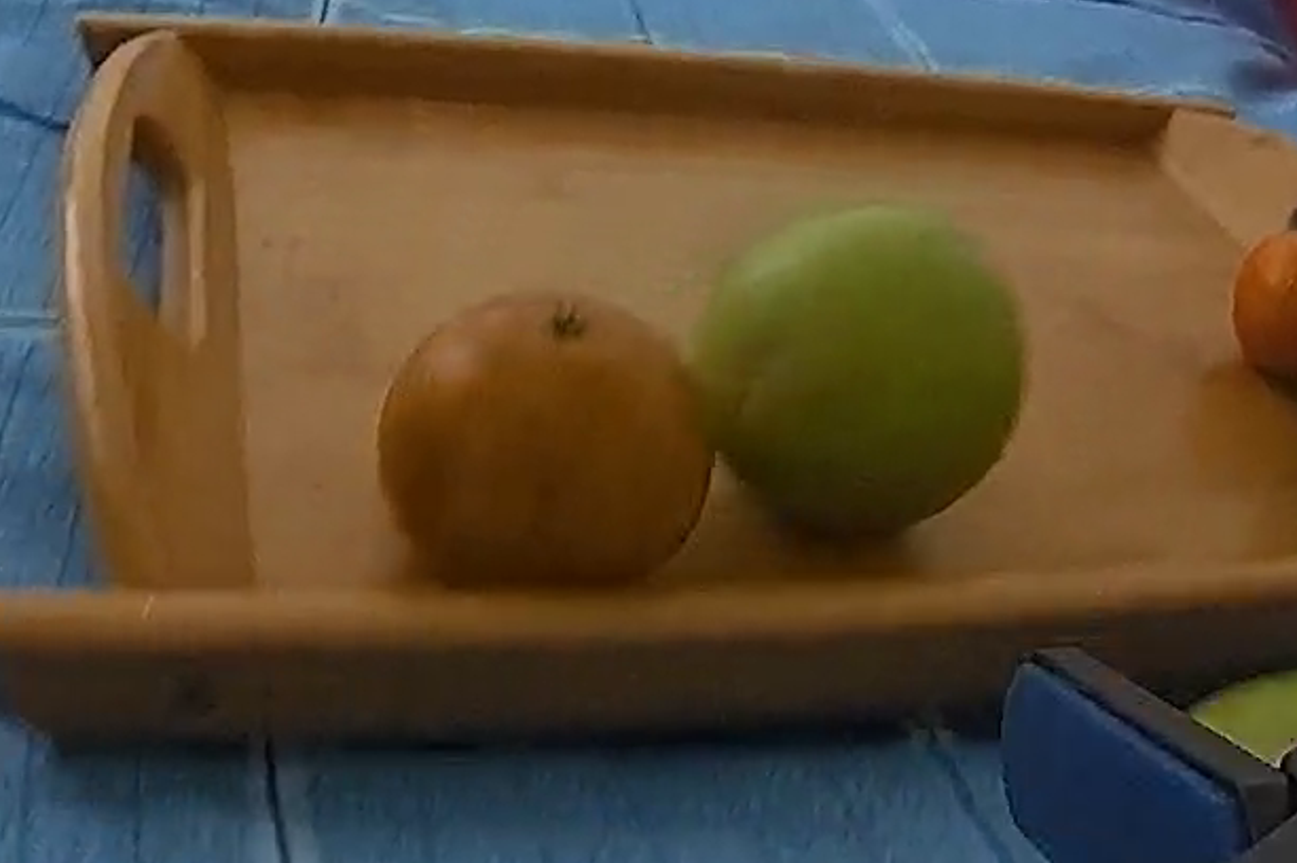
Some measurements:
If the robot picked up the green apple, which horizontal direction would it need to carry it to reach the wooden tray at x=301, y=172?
left
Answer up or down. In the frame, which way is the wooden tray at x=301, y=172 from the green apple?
up
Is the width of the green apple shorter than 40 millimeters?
no
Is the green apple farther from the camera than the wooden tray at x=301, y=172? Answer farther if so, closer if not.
closer
